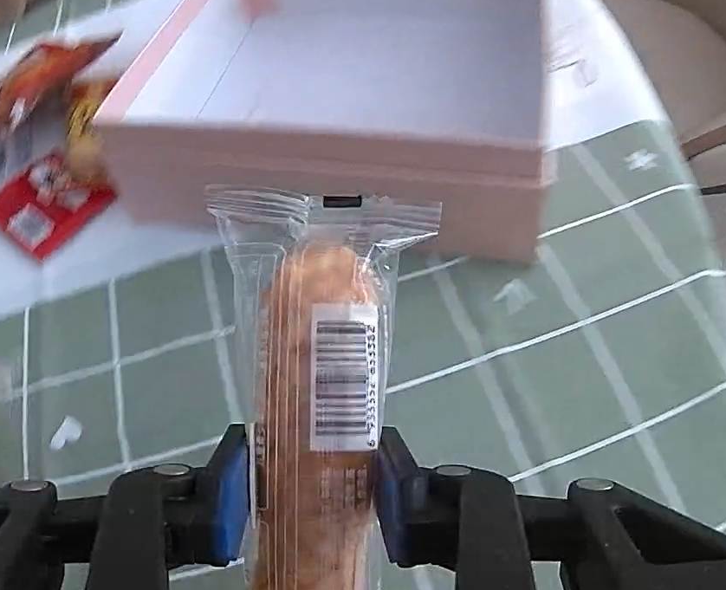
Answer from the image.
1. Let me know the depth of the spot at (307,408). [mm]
I'd estimate 124 mm.
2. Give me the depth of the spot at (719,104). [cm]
It's roughly 80.2 cm from the lens.
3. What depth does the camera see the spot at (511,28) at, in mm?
About 374 mm from the camera.
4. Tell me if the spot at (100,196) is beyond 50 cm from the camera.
no
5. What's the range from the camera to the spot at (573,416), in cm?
23.2 cm or so.
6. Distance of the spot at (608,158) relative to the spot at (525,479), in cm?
I get 17.1 cm.
